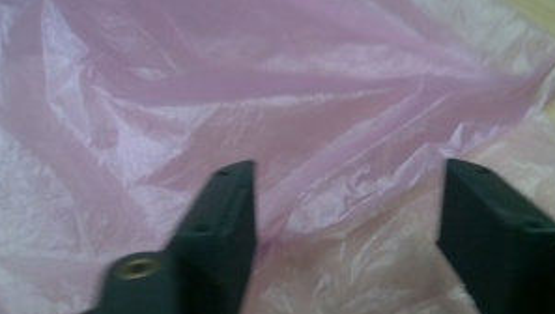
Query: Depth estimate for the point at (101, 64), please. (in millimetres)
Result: About 160 millimetres from the camera.
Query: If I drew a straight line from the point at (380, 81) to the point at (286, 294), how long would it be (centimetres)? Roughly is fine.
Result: Roughly 8 centimetres.
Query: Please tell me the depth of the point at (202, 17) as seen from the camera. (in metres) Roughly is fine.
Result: Estimated at 0.17 metres.
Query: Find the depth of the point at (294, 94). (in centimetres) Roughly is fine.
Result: Approximately 15 centimetres.
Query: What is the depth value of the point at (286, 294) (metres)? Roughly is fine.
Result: 0.11 metres or so.
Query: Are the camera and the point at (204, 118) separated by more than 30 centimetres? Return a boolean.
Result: False
